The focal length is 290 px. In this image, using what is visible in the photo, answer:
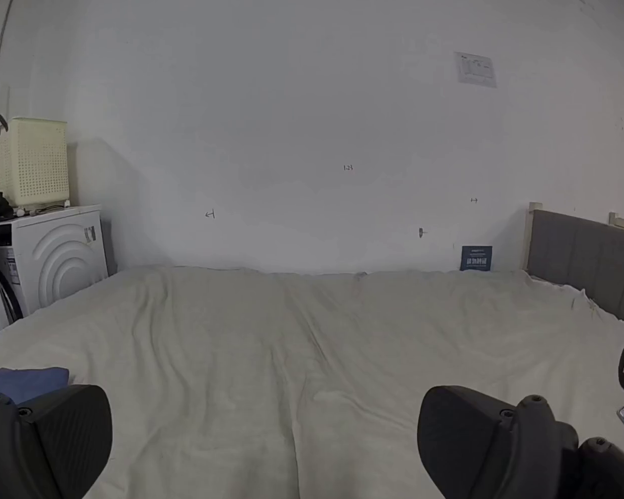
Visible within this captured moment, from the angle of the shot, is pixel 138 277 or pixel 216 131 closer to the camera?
pixel 138 277

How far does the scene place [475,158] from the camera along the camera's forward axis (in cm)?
118.1

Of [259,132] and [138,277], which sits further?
[259,132]

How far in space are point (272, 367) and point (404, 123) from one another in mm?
1115

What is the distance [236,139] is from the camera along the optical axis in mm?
1207

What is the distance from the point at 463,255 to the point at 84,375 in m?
1.492

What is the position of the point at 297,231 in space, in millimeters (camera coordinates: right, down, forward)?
(-62, -79, 1283)

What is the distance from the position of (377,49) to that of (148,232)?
4.748ft

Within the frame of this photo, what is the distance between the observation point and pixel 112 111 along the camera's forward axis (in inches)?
46.32

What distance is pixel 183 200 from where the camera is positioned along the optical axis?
1.276 metres

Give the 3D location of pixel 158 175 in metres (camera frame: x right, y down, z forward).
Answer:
(-0.752, -0.375, 1.252)

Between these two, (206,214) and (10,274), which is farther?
(206,214)

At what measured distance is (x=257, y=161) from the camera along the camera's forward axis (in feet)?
4.020

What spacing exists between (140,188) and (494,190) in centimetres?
176.4

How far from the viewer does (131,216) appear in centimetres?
130.4

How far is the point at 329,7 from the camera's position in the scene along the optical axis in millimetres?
1044

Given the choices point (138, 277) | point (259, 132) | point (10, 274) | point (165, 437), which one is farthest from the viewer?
point (259, 132)

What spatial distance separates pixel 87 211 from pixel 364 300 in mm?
1303

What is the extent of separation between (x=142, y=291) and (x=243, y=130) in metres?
0.818

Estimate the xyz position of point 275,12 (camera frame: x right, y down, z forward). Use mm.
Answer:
(-118, -1130, 1058)

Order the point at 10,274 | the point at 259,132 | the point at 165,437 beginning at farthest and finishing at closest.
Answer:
the point at 259,132 → the point at 10,274 → the point at 165,437

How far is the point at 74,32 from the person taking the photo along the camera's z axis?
1030mm

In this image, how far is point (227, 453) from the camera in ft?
1.134
